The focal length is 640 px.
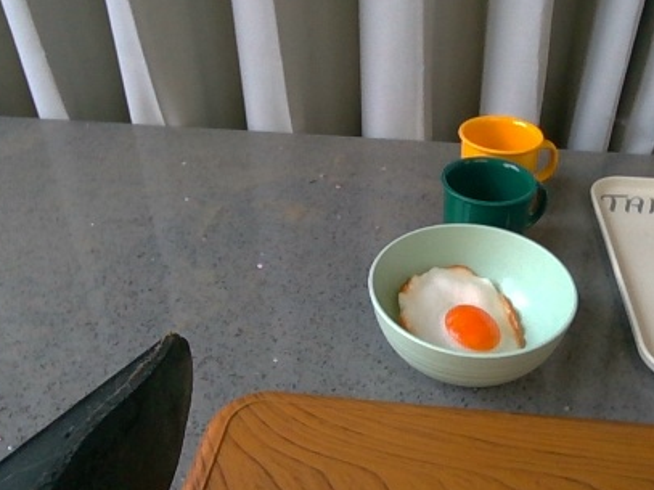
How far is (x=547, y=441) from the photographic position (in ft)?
1.128

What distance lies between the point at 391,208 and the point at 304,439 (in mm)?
270

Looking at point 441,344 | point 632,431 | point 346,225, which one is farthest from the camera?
point 346,225

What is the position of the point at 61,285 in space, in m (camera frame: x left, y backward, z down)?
(0.200, -0.505, 0.030)

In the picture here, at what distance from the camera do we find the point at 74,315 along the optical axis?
0.473m

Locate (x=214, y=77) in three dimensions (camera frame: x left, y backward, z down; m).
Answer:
(0.126, -0.733, -0.189)

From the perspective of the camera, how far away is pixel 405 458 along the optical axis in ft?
1.116

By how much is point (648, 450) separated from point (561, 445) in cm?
4.7

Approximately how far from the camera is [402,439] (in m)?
0.351

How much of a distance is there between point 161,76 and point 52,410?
40.5 centimetres

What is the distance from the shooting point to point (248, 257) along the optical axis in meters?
0.522

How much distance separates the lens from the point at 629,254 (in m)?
0.498

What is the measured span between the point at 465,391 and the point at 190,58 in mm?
491

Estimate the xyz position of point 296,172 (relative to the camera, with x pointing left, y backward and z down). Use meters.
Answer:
(0.029, -0.637, -0.072)

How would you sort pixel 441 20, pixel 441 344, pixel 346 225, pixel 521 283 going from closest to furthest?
pixel 441 344 → pixel 521 283 → pixel 346 225 → pixel 441 20

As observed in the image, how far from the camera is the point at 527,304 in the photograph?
1.396 feet

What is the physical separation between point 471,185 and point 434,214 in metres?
0.059

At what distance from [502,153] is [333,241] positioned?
6.20 inches

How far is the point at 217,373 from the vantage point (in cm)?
41.8

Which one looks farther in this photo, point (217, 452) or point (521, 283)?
point (521, 283)

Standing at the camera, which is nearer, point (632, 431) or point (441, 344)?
point (632, 431)

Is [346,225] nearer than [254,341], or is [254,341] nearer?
[254,341]

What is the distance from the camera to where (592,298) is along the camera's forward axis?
1.506ft
